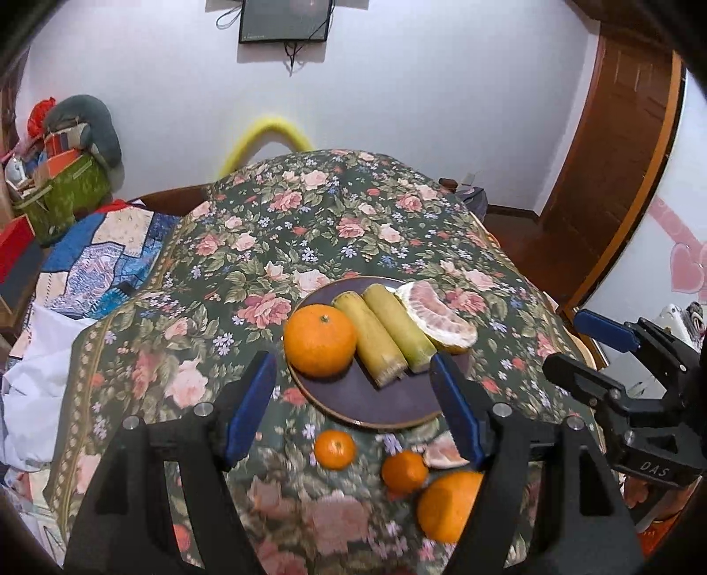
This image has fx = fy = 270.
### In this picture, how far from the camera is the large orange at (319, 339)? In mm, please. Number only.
220

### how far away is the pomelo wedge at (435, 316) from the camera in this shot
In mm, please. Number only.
287

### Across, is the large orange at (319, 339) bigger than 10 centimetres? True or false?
false

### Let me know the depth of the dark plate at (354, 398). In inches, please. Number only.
9

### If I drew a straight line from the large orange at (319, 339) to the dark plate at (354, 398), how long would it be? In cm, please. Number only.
6

